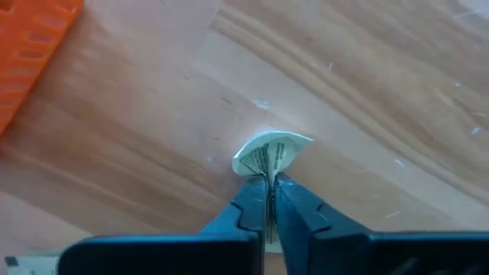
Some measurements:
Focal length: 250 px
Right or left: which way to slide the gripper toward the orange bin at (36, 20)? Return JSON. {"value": "left"}
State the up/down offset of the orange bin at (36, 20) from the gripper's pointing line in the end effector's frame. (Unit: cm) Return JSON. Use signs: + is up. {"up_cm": 6}
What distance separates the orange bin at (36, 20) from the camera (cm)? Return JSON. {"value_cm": 8}
